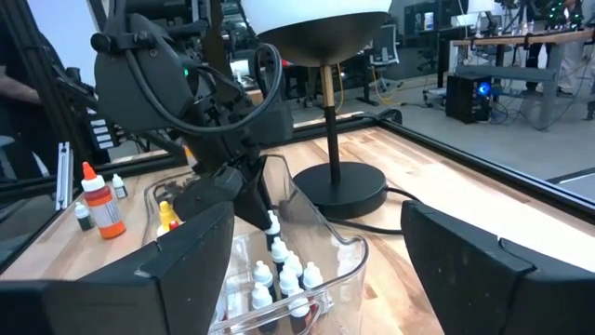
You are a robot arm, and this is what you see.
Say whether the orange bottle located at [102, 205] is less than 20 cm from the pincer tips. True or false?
False
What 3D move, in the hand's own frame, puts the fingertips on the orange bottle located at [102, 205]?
Left: 29.9 cm, then down: 15.1 cm, then forward: 30.0 cm
